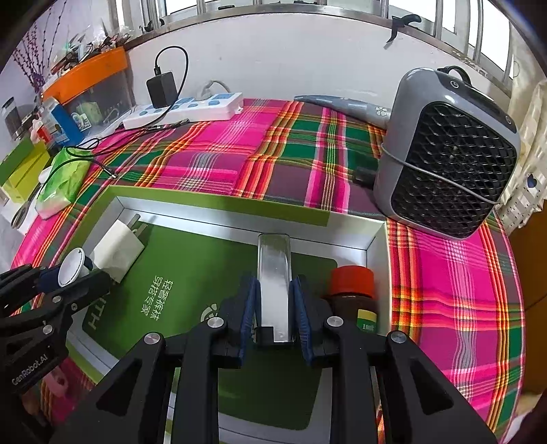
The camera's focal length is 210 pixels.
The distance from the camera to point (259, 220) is fifteen centimetres.
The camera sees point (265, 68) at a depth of thirty-eight centimetres.
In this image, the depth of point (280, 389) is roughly ten centimetres.
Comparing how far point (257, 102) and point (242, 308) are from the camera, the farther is point (257, 102).
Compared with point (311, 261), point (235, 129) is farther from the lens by thirteen centimetres.
